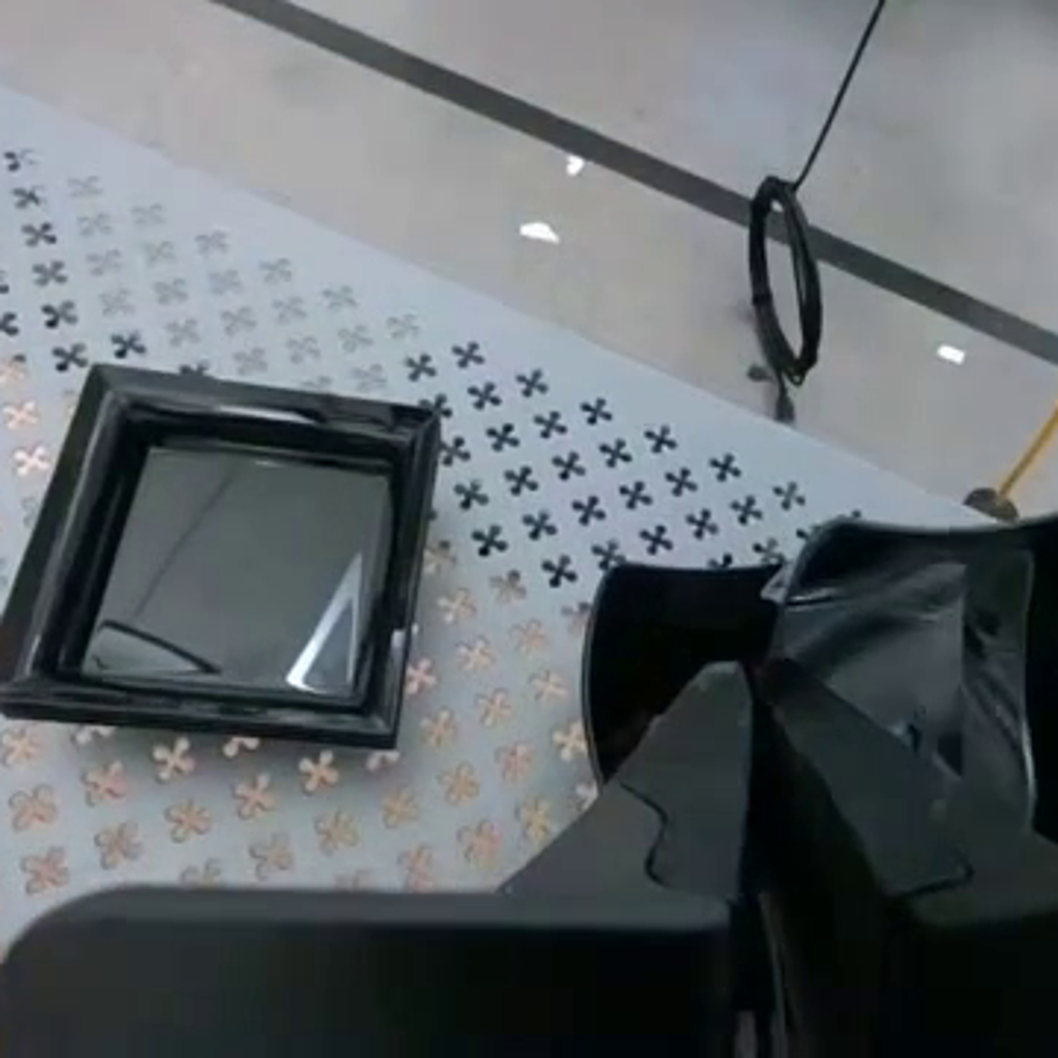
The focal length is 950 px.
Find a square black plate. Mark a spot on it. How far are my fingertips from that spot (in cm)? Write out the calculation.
Where the fingertips would meet: at (739, 695), depth ≈ 10.9 cm
Square black plate: at (210, 612), depth ≈ 16.5 cm
Ahead = object depth − fingertip depth = 16.5 − 10.9 = 5.6 cm
Right of the fingertips ≈ -8.7 cm
Down from the fingertips ≈ -0.5 cm
Total distance = √(ahead² + right² + down²) = √(5.6² + (-8.7)² + (-0.5)²) = 10.4 cm
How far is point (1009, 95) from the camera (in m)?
1.957
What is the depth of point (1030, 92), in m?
1.976
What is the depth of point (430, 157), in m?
1.559
